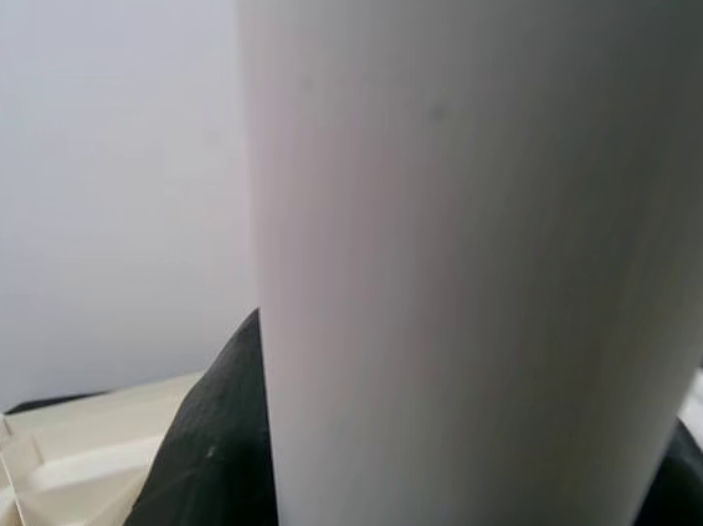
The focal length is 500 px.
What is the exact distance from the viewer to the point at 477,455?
0.182 ft

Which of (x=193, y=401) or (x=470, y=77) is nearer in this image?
(x=470, y=77)

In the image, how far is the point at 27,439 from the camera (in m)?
0.413

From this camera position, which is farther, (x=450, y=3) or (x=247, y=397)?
(x=247, y=397)

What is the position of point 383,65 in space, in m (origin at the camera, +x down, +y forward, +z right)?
(-0.018, 0.045, 0.003)

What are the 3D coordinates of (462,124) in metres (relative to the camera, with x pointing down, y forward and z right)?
(-0.012, 0.044, 0.010)

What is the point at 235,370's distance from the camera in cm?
6.8

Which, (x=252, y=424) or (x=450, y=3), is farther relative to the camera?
(x=252, y=424)

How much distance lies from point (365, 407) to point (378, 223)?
0.021 m

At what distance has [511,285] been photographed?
0.048 metres

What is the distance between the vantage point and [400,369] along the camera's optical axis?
0.175 feet

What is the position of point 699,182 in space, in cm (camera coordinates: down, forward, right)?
(-0.8, 4.7, 3.3)

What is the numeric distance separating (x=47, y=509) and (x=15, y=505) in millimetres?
25

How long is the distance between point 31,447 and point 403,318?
459mm

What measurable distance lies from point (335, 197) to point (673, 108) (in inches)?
1.25

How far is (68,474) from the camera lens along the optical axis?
36.3 centimetres

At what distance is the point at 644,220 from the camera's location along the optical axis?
0.047 metres

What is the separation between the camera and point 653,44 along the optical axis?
0.042 m

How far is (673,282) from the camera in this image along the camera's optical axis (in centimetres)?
5.1
